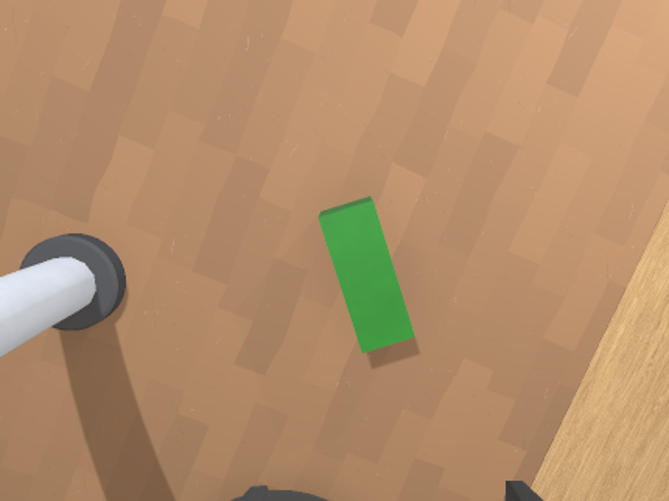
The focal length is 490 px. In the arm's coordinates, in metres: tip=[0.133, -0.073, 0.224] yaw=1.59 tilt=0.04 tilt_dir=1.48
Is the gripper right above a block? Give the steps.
Block: pixel (366, 274)
Going straight down, the gripper lands at: (359, 275)
Gap right in the picture ~ 0.006 m
Gap up in the picture ~ 0.001 m
Picture right, in the arm's axes = (cos(yaw), sin(yaw)) = (cos(1.59), sin(1.59)) = (-0.019, 1.000)
Picture up, in the arm's axes = (-sin(yaw), cos(yaw)) = (-1.000, -0.019)
Move = gap right * picture right + gap up * picture up = 0.006 * (-0.019, 1.000) + 0.001 * (-1.000, -0.019) = (-0.001, 0.006) m
Target = tip + move = (0.133, -0.073) + (-0.001, 0.006) = (0.132, -0.067) m
Length of the move = sqrt((-0.001)**2 + 0.006**2) = 0.006 m
Lined up (within 0.02 m)? 0.006 < 0.02, so yes
